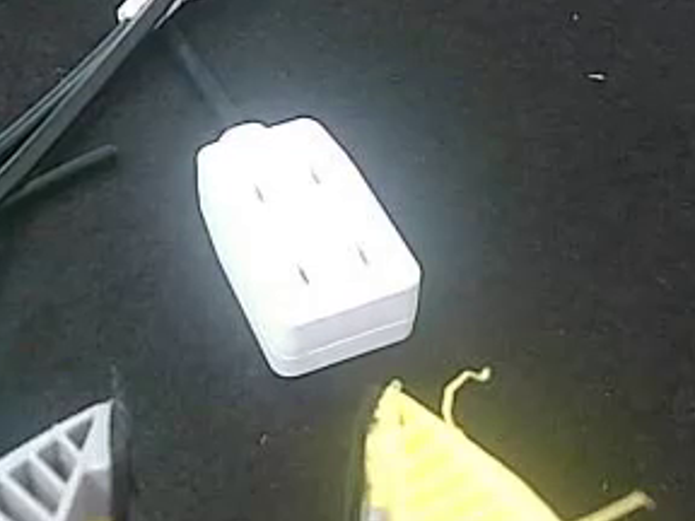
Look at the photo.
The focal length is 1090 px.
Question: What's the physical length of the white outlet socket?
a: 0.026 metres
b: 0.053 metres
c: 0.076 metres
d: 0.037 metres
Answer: b: 0.053 metres

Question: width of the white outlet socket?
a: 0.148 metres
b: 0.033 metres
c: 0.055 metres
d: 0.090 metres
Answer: b: 0.033 metres

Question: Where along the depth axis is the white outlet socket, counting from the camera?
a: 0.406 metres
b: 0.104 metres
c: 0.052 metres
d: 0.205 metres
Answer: d: 0.205 metres

